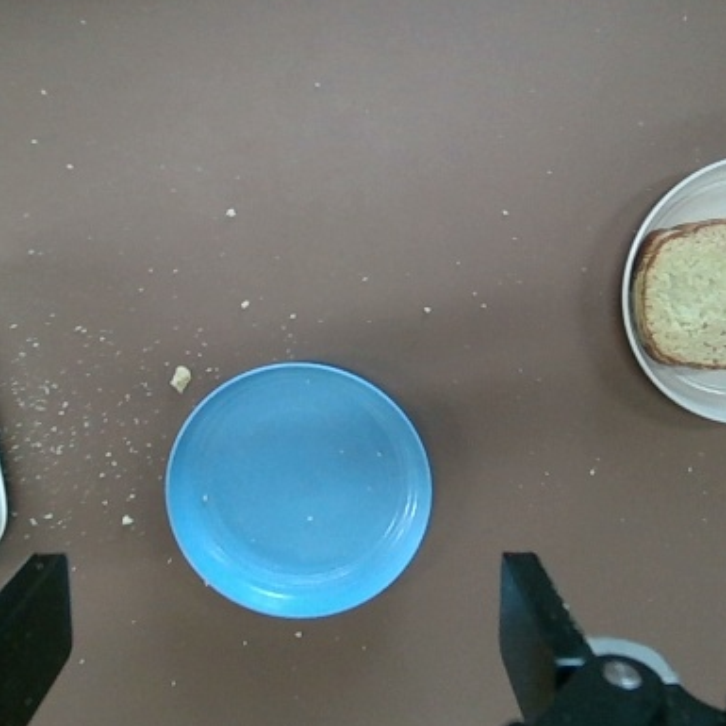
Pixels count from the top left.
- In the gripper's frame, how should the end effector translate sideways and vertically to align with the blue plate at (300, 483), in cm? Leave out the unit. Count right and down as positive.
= [-2, 12]
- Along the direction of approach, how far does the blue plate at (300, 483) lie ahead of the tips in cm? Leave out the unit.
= 39
